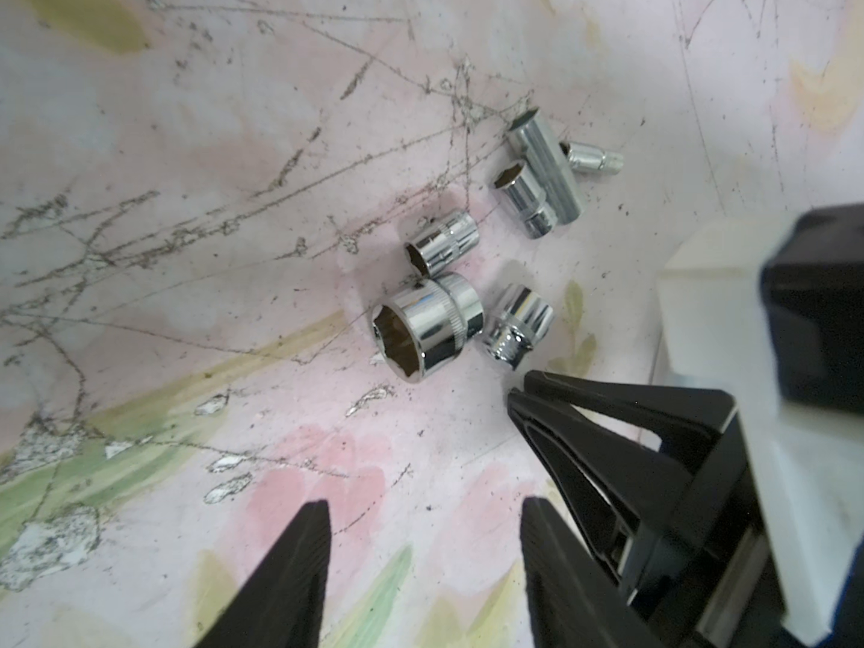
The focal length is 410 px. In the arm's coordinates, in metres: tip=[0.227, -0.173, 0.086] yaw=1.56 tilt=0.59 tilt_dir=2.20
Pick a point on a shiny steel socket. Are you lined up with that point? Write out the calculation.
Shiny steel socket: at (427, 320)
Where the gripper would land: (337, 410)
Gap right in the image ≈ 0.023 m
Gap up in the image ≈ 0.036 m
Image right, in the arm's axes = (cos(yaw), sin(yaw)) = (cos(1.56), sin(1.56)) = (0.011, 1.000)
Image up, in the arm's axes = (-sin(yaw), cos(yaw)) = (-1.000, 0.011)
Move = gap right * image right + gap up * image up = 0.023 * (0.011, 1.000) + 0.036 * (-1.000, 0.011) = (-0.036, 0.023) m
New position = tip + move = (0.227, -0.173) + (-0.036, 0.023) = (0.191, -0.150) m
Distance to move = sqrt((-0.036)^2 + 0.023^2) = 0.043 m
Lined up (within 0.02 m)? 0.043 >= 0.02, so no
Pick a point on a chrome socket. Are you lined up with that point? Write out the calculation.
Chrome socket: at (531, 136)
Where the gripper would land: (337, 410)
Gap right in the image ≈ 0.077 m
Gap up in the image ≈ 0.100 m
Image right, in the arm's axes = (cos(yaw), sin(yaw)) = (cos(1.56), sin(1.56)) = (0.011, 1.000)
Image up, in the arm's axes = (-sin(yaw), cos(yaw)) = (-1.000, 0.011)
Move = gap right * image right + gap up * image up = 0.077 * (0.011, 1.000) + 0.100 * (-1.000, 0.011) = (-0.099, 0.078) m
New position = tip + move = (0.227, -0.173) + (-0.099, 0.078) = (0.128, -0.095) m
Distance to move = sqrt((-0.099)^2 + 0.078^2) = 0.126 m
Lined up (within 0.02 m)? 0.126 >= 0.02, so no
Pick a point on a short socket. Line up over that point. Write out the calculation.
Short socket: at (519, 324)
Where the gripper would land: (337, 410)
Gap right in the image ≈ 0.079 m
Gap up in the image ≈ 0.026 m
Image right, in the arm's axes = (cos(yaw), sin(yaw)) = (cos(1.56), sin(1.56)) = (0.011, 1.000)
Image up, in the arm's axes = (-sin(yaw), cos(yaw)) = (-1.000, 0.011)
Move = gap right * image right + gap up * image up = 0.079 * (0.011, 1.000) + 0.026 * (-1.000, 0.011) = (-0.025, 0.079) m
New position = tip + move = (0.227, -0.173) + (-0.025, 0.079) = (0.202, -0.094) m
Distance to move = sqrt((-0.025)^2 + 0.079^2) = 0.083 m
Already lined up (within 0.02 m)? 0.083 >= 0.02, so no
